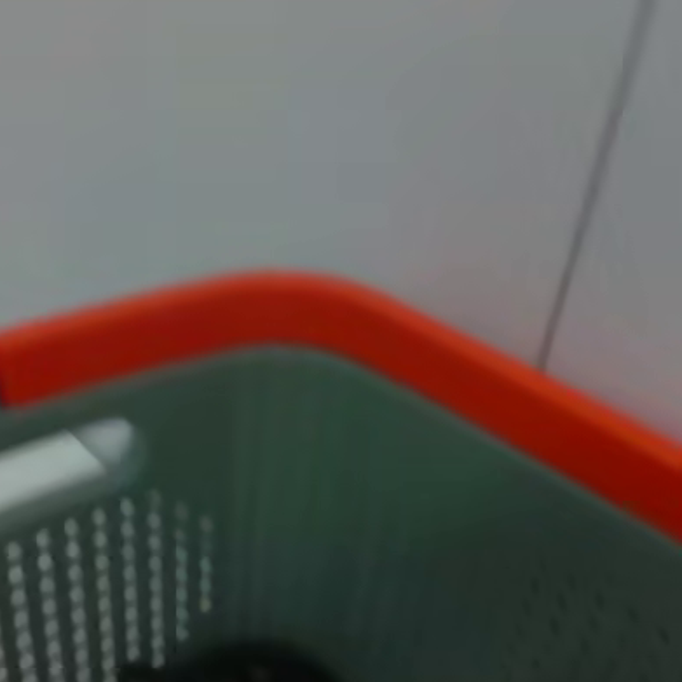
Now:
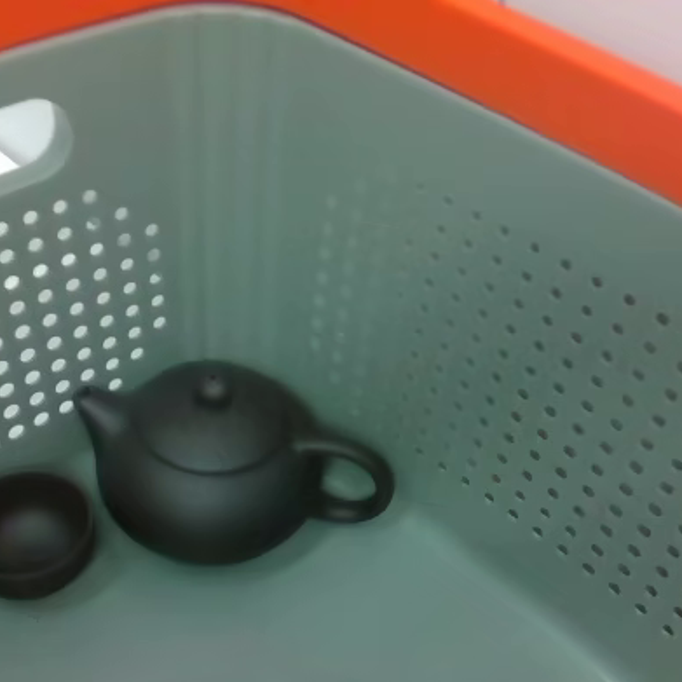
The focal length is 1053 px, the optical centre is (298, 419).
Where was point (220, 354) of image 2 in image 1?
[260, 634]
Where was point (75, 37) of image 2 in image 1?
[156, 368]
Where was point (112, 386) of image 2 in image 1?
[155, 663]
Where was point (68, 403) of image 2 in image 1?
[113, 680]
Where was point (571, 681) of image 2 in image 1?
out of view
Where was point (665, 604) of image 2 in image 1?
out of view
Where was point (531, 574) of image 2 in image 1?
out of view
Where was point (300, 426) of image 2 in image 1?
out of view
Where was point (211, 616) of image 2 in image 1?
out of view
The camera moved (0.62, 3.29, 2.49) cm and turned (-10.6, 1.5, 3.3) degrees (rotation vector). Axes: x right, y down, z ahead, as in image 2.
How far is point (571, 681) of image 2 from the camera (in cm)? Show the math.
Same point in image 1: out of view, so can't triangulate
Depth by eye: about 35.4 cm
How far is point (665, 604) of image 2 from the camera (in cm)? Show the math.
Same point in image 1: out of view, so can't triangulate
Depth by eye: about 32.6 cm
